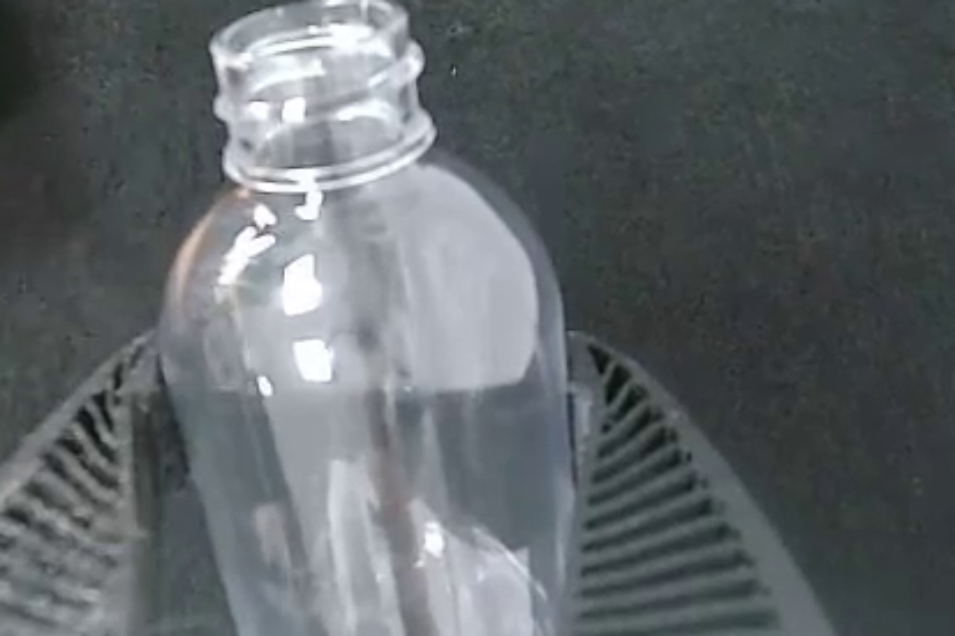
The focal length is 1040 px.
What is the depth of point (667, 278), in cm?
24.2
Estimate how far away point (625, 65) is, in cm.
25.8
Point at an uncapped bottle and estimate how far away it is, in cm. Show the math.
Location: (350, 260)
Edges: (171, 401), (566, 391)
Size in pixels = sqrt((566 - 171)^2 + (401 - 391)^2) = 395 px
True size ≈ 4.8 cm
Distance = focal length * true size / size in pixels = 1040 * 4.8 / 395 = 12.6 cm
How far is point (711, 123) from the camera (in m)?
0.253
